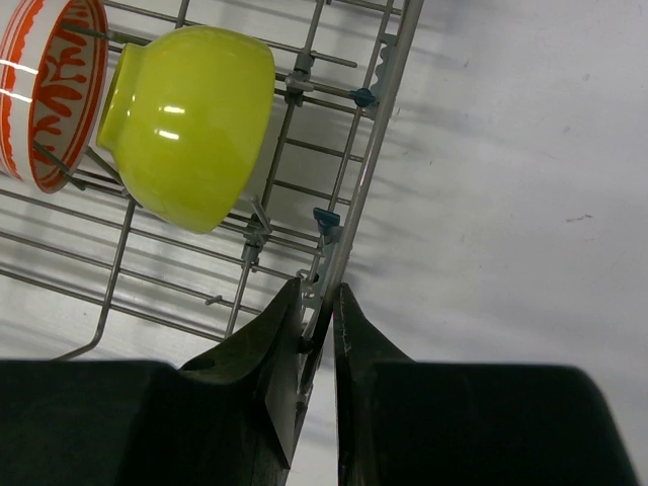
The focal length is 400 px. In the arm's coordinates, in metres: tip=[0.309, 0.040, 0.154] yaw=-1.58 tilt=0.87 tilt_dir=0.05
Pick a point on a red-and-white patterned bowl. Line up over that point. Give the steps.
Red-and-white patterned bowl: at (64, 66)
Spot straight below the gripper: (339, 265)
Error right in the picture ≈ -0.171 m
Error up in the picture ≈ 0.129 m
Picture right, in the arm's axes = (cos(yaw), sin(yaw)) = (cos(-1.58), sin(-1.58)) = (-0.009, -1.000)
Picture up, in the arm's axes = (-sin(yaw), cos(yaw)) = (1.000, -0.009)
Move = error right · picture right + error up · picture up = -0.171 · (-0.009, -1.000) + 0.129 · (1.000, -0.009) = (0.131, 0.170) m
Goal = tip + move = (0.309, 0.040) + (0.131, 0.170) = (0.440, 0.210) m
Distance to move = √(0.131² + 0.170²) = 0.215 m
Already lined up (within 0.02 m)? 0.215 ≥ 0.02, so no
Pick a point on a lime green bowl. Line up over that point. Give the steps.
Lime green bowl: at (183, 126)
Spot straight below the gripper: (339, 265)
Error right in the picture ≈ -0.062 m
Error up in the picture ≈ 0.069 m
Picture right, in the arm's axes = (cos(yaw), sin(yaw)) = (cos(-1.58), sin(-1.58)) = (-0.009, -1.000)
Picture up, in the arm's axes = (-sin(yaw), cos(yaw)) = (1.000, -0.009)
Move = error right · picture right + error up · picture up = -0.062 · (-0.009, -1.000) + 0.069 · (1.000, -0.009) = (0.070, 0.061) m
Goal = tip + move = (0.309, 0.040) + (0.070, 0.061) = (0.379, 0.101) m
Distance to move = √(0.070² + 0.061²) = 0.093 m
Already lined up (within 0.02 m)? 0.093 ≥ 0.02, so no
